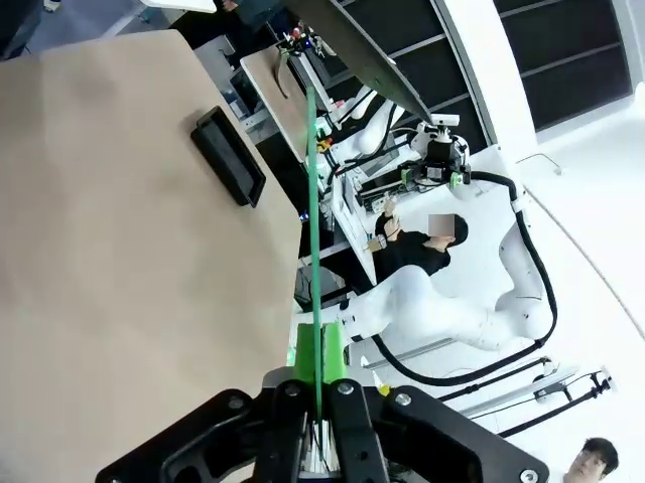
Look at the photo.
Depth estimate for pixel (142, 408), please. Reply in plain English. Along the camera's viewing axis, pixel (142, 408) is 29 centimetres out.
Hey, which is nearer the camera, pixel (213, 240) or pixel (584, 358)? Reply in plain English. Looking at pixel (213, 240) and pixel (584, 358), the camera sits closer to pixel (213, 240).
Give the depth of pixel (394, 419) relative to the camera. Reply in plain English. Pixel (394, 419) is at a depth of 9 centimetres.
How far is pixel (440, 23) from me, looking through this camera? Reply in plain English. Relative to the camera, pixel (440, 23) sits at a depth of 384 centimetres.
